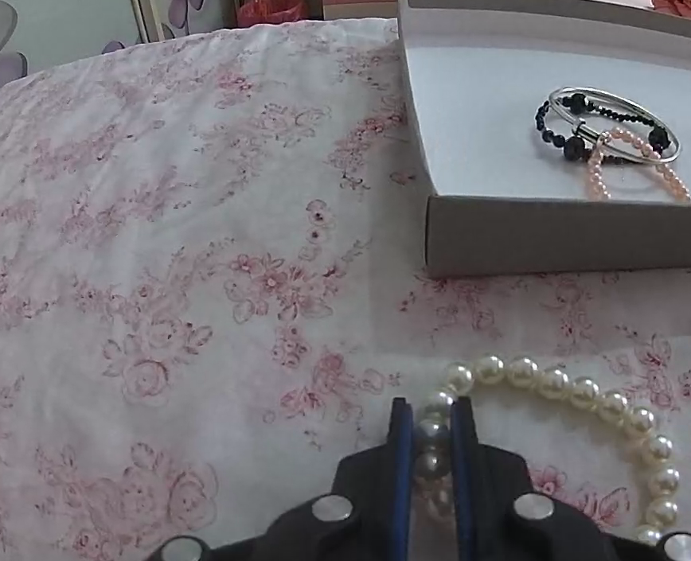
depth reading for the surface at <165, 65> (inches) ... 11.7
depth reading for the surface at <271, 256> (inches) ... 6.7
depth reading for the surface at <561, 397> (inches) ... 4.9
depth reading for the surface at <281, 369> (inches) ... 5.6
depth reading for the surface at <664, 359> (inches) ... 5.0
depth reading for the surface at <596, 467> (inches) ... 4.4
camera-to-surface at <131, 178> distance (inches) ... 8.4
